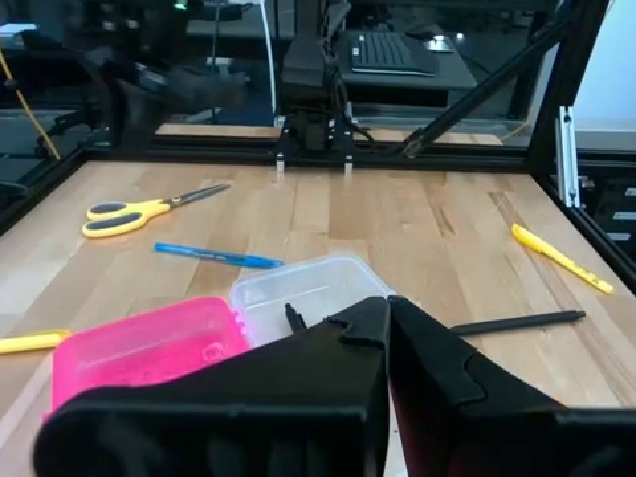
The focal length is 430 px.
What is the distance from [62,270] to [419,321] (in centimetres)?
47.0

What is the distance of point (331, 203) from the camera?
1.937 ft

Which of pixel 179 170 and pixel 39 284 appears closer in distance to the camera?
pixel 39 284

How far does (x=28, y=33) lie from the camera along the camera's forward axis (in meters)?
1.743

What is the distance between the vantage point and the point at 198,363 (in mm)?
350

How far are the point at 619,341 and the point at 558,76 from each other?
401 mm

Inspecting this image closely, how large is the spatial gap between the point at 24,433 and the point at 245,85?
30.3 centimetres

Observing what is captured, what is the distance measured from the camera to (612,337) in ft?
1.259

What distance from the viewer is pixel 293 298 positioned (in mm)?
417

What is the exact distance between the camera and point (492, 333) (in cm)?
38.7

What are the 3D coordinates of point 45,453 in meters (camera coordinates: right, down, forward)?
(-0.024, 0.019, 0.038)

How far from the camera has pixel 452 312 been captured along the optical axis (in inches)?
16.17

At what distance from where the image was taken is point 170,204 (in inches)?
22.36

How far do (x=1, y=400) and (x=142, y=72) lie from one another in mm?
270

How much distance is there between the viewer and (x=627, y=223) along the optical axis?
710 millimetres

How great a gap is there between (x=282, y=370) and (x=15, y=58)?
7.306 ft

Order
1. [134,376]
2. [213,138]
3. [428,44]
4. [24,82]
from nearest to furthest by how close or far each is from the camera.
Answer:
1. [134,376]
2. [213,138]
3. [428,44]
4. [24,82]

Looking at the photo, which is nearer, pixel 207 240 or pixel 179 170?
pixel 207 240

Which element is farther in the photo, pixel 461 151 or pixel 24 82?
pixel 24 82

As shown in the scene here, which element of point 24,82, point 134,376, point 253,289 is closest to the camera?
point 134,376

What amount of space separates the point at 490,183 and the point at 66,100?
3413 mm

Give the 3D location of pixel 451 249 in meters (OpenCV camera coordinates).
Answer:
(0.158, 0.013, 0.501)

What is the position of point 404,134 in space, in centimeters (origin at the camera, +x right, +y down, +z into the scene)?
(15.8, -18.8, 77.3)
